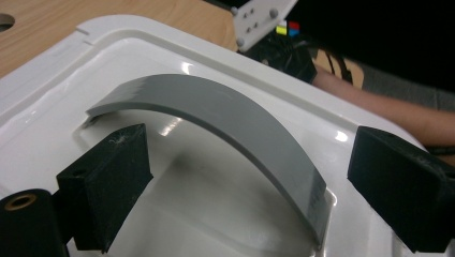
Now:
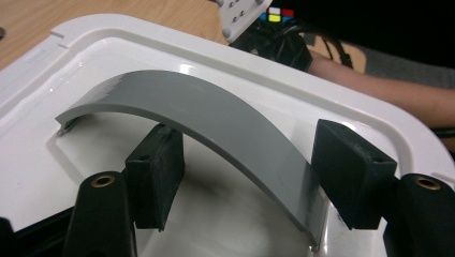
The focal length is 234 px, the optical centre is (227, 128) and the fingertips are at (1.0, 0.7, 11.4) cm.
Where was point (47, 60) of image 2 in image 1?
[73, 55]
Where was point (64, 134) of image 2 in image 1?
[89, 126]
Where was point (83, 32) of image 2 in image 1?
[107, 31]
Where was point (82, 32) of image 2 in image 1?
[106, 31]
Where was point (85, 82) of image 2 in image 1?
[108, 79]
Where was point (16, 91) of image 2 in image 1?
[43, 82]
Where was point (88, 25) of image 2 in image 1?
[112, 24]
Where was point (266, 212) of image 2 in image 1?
[274, 210]
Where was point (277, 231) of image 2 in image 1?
[281, 228]
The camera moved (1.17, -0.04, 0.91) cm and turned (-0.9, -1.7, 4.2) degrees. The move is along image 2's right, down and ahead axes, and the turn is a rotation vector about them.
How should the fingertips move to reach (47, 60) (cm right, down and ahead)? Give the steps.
Match in image 1: (73, 55)
Lens distortion: small
Corrected for the turn = (73, 55) rotated by (0.9, 1.7, -4.2) degrees = (77, 63)
Disparity in x = 77 - 47 = 30 px
Pixels from centre = 77 - 227 = -150 px
Depth = (focal length * move right - pixels from centre * move ahead) / disparity = (234 * 1.17 - (-150) * 0.91) / 30 = (273.78 - (-136.5)) / 30 = 410.28 / 30 = 13.7 cm
Right of the camera ≈ -10.7 cm
Down from the camera ≈ -4.1 cm
From the fingertips = (right, down, depth) - fingertips = (-10.7, -4.1, 13.7) - (1.0, 0.7, 11.4) = (-11.7, -4.8, 2.3) cm
Between the fingers? no
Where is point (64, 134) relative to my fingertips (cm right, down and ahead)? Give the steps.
Match in image 1: (89, 126)
Lens distortion: small
Corrected for the turn = (89, 126) rotated by (0.9, 1.7, -4.2) degrees = (98, 132)
Disparity in x = 98 - 64 = 34 px
Pixels from centre = 98 - 227 = -129 px
Depth = (focal length * move right - pixels from centre * move ahead) / disparity = (234 * 1.17 - (-129) * 0.91) / 34 = (273.78 - (-117.39)) / 34 = 391.17 / 34 = 11.5 cm
Right of the camera = (x - centre x) * depth / focal length = (64 - 227) * 11.5 / 234 = -8.0 cm
Down from the camera = (y - centre y) * depth / focal length = (134 - 128) * 11.5 / 234 = 0.3 cm
From the fingertips = (right, down, depth) - fingertips = (-8.0, 0.3, 11.5) - (1.0, 0.7, 11.4) = (-9.0, -0.4, 0.1) cm
Between the fingers? no
